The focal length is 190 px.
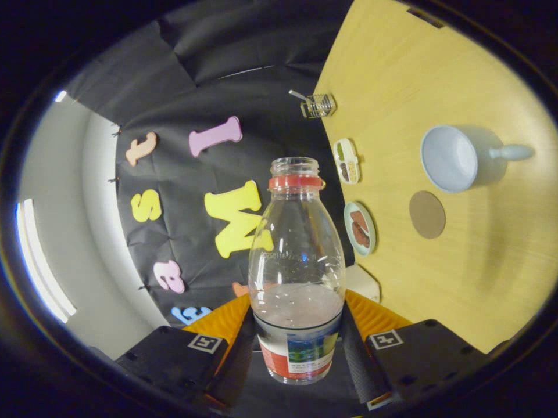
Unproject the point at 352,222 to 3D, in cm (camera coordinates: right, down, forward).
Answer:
(24.4, 4.9, 59.9)

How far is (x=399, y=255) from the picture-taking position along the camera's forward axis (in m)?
0.383

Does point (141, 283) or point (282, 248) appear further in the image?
point (141, 283)

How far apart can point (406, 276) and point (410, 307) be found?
0.102 meters

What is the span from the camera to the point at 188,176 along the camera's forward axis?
892mm

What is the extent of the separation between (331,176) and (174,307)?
4.410 ft

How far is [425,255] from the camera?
27.3 cm

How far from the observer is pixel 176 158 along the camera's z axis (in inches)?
35.08

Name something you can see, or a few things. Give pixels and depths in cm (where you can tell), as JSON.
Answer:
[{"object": "empty cup", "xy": [455, 158]}, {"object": "plate", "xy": [360, 229], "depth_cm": 55.4}, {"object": "worktop", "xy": [476, 278]}, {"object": "round coaster", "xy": [427, 214], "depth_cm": 25.5}, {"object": "uncapped bottle", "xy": [297, 273], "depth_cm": 8.9}]

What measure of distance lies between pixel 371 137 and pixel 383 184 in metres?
0.133

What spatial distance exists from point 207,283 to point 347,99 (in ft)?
3.702

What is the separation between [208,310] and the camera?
3.111ft

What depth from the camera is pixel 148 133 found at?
89.8 centimetres

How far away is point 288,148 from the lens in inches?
31.79

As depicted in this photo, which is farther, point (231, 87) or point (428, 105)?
point (231, 87)

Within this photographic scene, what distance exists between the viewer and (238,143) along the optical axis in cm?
83.6

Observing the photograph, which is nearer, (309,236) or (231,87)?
(309,236)

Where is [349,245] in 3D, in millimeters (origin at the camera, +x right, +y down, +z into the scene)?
(311, 187, 789)
